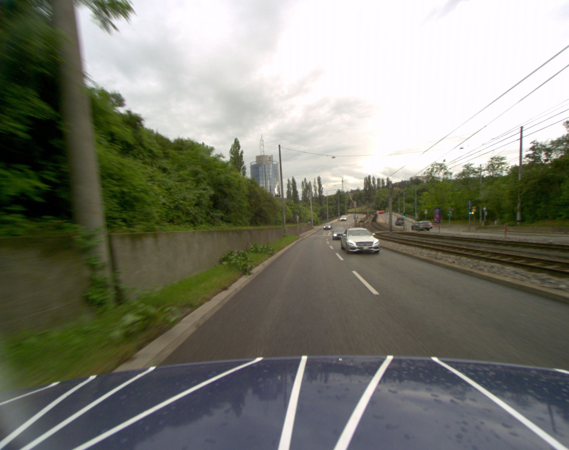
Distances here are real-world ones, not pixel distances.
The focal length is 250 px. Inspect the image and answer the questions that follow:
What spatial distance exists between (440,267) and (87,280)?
986cm

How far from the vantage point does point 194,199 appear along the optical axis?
9438 millimetres

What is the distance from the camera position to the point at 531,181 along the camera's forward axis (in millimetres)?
26330

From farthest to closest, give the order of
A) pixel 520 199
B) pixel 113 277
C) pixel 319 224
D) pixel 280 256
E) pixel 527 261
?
1. pixel 319 224
2. pixel 520 199
3. pixel 280 256
4. pixel 527 261
5. pixel 113 277

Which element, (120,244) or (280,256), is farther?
(280,256)

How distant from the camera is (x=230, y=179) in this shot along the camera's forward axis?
11430 millimetres

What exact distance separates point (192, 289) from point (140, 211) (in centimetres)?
233

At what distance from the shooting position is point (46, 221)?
5700 mm

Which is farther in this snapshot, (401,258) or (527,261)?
(401,258)

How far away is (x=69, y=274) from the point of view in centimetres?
384

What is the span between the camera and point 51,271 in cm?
361

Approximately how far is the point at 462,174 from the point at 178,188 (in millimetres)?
60159

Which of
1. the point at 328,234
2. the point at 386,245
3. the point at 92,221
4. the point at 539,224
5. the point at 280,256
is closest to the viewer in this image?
the point at 92,221

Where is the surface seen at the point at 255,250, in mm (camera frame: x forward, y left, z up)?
(12929, 1400, -1295)

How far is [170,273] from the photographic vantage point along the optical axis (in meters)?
6.31

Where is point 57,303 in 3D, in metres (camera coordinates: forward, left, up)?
(3.61, 2.98, -1.04)

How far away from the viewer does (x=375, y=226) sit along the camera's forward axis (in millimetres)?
59358

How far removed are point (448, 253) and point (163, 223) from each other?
12.4m

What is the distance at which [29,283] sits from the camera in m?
3.32

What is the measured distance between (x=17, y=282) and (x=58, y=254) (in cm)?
60

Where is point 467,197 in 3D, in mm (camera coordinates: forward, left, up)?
(50760, -38883, 5913)

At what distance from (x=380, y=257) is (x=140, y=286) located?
35.7ft

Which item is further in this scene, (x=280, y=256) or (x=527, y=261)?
(x=280, y=256)
